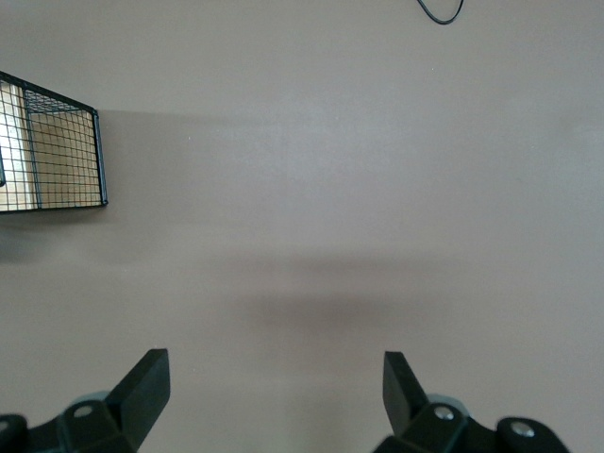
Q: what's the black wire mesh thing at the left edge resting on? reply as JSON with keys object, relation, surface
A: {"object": "black wire mesh basket", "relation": "on", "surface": "pale grey surface"}
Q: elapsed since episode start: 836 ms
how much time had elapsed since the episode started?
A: 836 ms had elapsed since the episode started.
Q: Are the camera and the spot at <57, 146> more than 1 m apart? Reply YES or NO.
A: NO
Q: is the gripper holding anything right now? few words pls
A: nothing, jaws are empty
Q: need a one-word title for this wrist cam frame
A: Gripper
